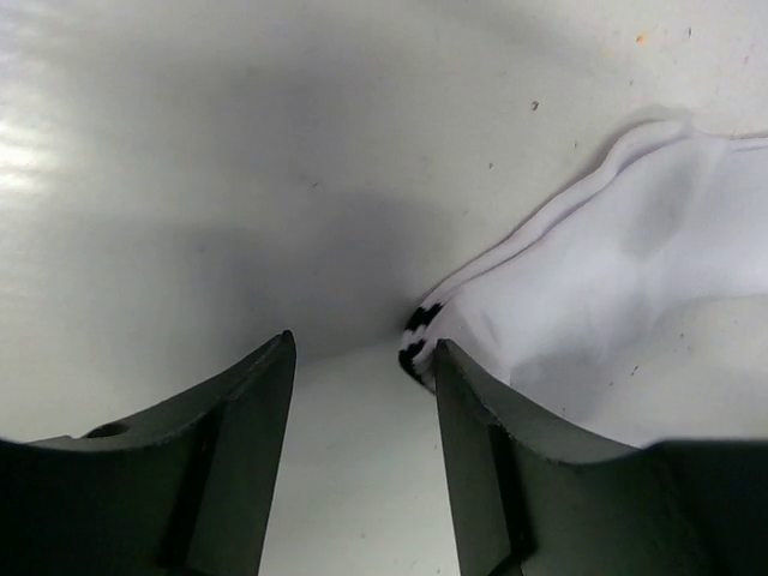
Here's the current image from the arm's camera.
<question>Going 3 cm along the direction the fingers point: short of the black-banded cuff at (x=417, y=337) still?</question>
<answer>no</answer>
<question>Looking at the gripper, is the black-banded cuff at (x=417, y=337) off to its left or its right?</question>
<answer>right</answer>
